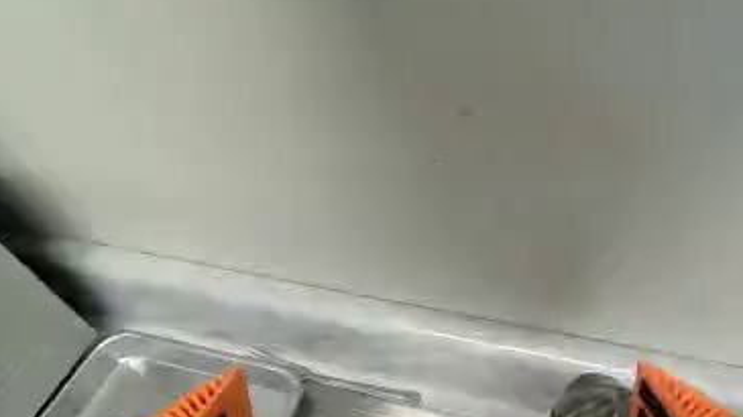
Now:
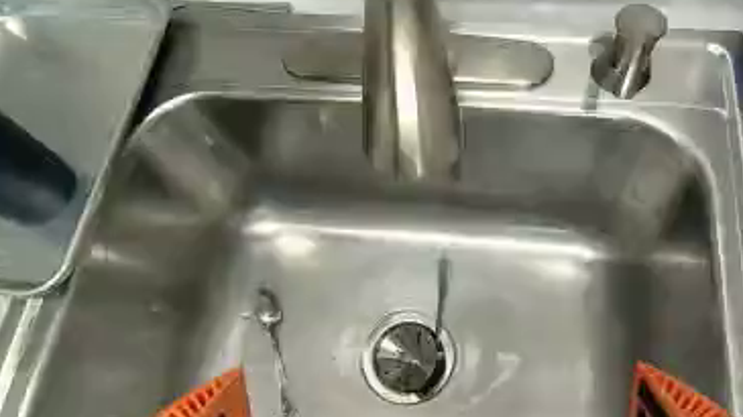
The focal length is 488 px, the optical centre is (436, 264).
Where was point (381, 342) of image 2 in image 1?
out of view
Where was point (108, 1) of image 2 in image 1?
[238, 367]
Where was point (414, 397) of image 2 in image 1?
out of view
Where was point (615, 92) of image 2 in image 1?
out of view
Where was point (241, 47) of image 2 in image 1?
out of view
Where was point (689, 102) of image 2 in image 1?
out of view
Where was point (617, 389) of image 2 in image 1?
out of view
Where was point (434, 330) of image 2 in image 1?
out of view
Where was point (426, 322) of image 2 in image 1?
out of view
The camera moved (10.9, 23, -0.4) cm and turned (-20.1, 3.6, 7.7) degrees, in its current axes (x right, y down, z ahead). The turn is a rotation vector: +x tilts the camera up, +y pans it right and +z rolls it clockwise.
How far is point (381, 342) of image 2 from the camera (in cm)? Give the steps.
Same point in image 1: out of view, so can't triangulate
Depth by eye ≈ 59.8 cm
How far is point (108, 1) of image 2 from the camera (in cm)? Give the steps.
Same point in image 1: (238, 367)
Lens distortion: small
With the camera's turn undone = (238, 367) rotated by (20.1, -3.6, -7.7) degrees = (210, 223)
Shift in y = 223 - 1 = 222 px
Pixels from centre = 223 - 264 = -41 px
Depth = (focal length × move down - pixels from centre × move ahead) / shift = (488 × 23 - (-41) × (-0.4)) / 222 = (11224 - 16.4) / 222 = 11207.6 / 222 = 50.5 cm
